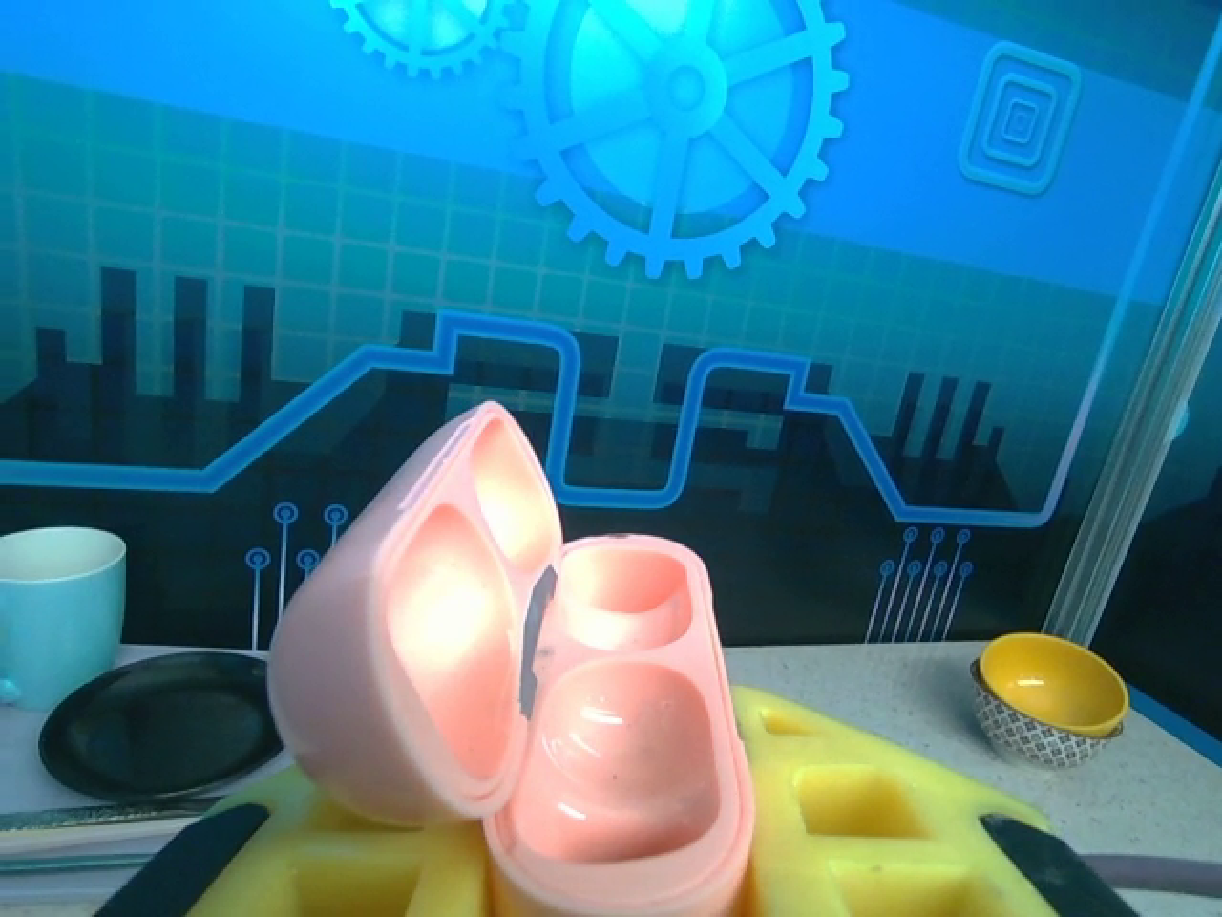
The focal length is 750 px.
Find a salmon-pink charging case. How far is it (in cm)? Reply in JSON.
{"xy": [472, 667], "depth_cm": 6.7}
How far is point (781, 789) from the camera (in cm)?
6.5
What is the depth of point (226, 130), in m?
0.488
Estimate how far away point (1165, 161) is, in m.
0.743
